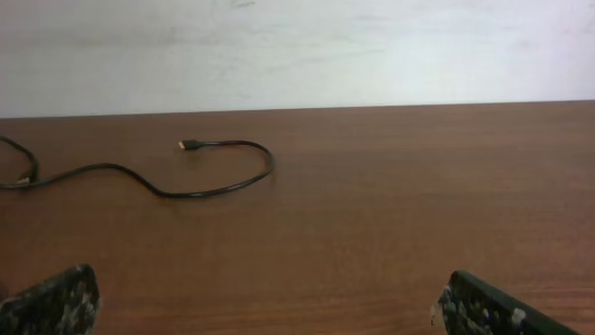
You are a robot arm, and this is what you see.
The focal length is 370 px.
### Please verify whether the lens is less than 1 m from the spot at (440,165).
yes

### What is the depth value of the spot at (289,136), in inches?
21.2 in

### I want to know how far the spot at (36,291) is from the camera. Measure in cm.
7.2 cm

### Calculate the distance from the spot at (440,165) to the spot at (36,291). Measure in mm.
464 mm

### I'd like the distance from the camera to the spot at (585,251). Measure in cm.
34.6 cm

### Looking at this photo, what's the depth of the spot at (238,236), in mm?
357 mm

